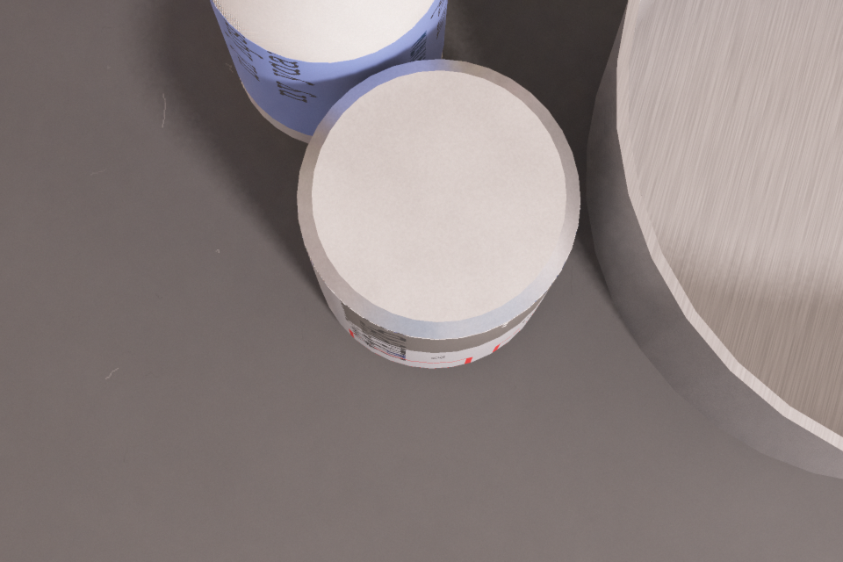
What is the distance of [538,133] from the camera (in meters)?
0.494

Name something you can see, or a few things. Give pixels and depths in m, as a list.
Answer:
- can (437,210): 0.492 m

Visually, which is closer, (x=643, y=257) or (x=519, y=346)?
(x=643, y=257)

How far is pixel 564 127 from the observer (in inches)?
23.88

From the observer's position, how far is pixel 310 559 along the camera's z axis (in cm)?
58.9

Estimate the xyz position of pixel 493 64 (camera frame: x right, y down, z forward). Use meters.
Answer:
(0.023, -0.069, 0.609)

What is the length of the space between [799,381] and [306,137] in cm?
17.2

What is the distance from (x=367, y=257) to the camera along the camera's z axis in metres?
0.490

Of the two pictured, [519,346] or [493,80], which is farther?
[519,346]

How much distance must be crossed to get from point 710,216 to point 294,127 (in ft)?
0.439

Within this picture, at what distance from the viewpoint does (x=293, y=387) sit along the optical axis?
0.596 metres

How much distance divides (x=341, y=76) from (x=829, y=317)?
186mm

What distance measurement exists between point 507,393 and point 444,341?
102 millimetres

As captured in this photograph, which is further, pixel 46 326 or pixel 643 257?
pixel 46 326

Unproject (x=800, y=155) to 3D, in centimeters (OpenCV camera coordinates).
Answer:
(12.0, -4.0, 60.2)

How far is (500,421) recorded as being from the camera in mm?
595

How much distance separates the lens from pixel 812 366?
594 millimetres

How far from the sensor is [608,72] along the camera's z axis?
542 millimetres
